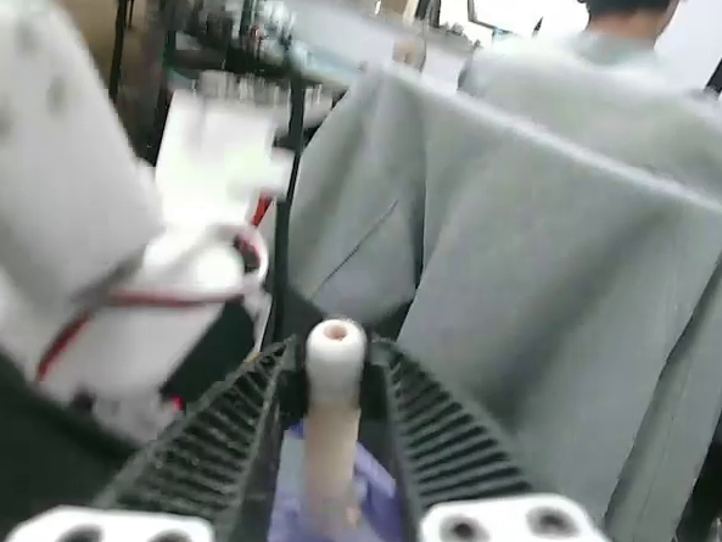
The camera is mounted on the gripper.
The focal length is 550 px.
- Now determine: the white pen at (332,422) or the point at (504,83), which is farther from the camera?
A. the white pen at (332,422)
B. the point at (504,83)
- B
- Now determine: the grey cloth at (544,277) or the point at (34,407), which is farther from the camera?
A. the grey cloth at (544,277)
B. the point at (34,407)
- A
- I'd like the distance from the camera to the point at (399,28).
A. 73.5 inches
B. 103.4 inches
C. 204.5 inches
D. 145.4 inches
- A
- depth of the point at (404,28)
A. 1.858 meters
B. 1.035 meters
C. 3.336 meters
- A
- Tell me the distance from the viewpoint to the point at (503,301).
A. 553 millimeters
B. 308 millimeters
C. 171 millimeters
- A
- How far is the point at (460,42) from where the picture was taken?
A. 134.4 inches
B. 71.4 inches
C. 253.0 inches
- B
